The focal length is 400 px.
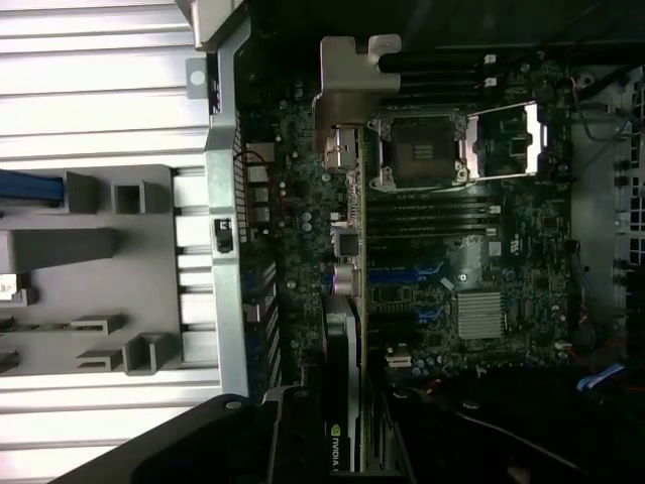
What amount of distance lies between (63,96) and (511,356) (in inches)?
20.35

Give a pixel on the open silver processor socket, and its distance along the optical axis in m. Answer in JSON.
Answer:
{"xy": [419, 152], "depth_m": 0.375}

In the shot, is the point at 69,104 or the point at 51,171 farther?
the point at 69,104

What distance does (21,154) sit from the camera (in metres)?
0.400

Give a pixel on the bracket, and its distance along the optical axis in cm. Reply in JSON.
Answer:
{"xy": [353, 91], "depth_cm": 11.8}

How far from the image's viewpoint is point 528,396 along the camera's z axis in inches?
13.20

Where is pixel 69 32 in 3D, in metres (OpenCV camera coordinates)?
(-0.252, -0.208, 0.392)

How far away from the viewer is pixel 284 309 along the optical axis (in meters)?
0.386

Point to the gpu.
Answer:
(347, 301)

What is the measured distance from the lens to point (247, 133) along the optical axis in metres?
0.358

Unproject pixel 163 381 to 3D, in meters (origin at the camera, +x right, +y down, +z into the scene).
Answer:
(-0.167, 0.147, 0.411)

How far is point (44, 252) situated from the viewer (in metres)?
0.289

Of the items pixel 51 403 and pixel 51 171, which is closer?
pixel 51 171

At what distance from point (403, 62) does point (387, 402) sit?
0.345m

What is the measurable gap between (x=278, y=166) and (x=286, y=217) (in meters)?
0.048

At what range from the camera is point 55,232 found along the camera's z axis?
0.304 meters

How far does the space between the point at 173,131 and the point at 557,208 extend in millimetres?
384

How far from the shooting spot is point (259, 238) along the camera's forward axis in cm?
36.4

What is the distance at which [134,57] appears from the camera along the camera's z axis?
39.2 centimetres
